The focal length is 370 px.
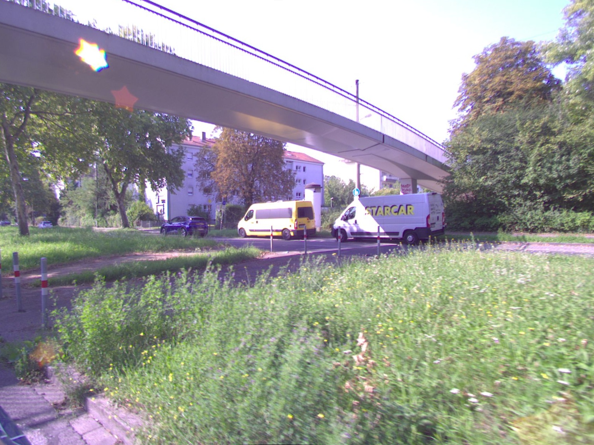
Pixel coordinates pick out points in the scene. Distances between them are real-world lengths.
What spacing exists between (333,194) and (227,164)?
146 ft

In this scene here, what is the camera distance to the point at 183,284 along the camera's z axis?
9158mm

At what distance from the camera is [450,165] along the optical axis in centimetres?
2533

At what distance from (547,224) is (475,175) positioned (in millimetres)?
4892

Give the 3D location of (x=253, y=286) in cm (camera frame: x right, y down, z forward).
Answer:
(-102, 144, 861)

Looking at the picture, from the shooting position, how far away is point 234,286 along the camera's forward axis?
872 centimetres

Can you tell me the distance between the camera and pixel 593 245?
15684 millimetres

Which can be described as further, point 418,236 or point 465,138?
point 465,138

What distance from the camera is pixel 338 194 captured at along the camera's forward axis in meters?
76.6

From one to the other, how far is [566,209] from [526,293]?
66.3ft

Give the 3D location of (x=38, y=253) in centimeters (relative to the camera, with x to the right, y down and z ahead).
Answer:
(-1045, 123, 1451)

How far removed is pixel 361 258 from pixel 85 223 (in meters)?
68.5

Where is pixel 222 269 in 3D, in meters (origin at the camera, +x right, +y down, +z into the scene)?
(-2.10, 1.28, 10.27)

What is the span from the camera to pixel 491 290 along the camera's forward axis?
16.9 ft

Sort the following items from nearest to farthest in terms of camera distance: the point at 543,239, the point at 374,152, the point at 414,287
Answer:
the point at 414,287 → the point at 543,239 → the point at 374,152

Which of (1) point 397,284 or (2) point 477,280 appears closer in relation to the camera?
(1) point 397,284

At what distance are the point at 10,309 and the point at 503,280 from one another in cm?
882

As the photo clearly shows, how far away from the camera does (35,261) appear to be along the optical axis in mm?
12730

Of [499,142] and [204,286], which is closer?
[204,286]

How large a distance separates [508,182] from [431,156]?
16.1ft

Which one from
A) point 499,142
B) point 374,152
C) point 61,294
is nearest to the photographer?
point 61,294

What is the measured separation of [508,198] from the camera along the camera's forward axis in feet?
74.5

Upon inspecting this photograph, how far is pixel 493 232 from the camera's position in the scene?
74.8 feet
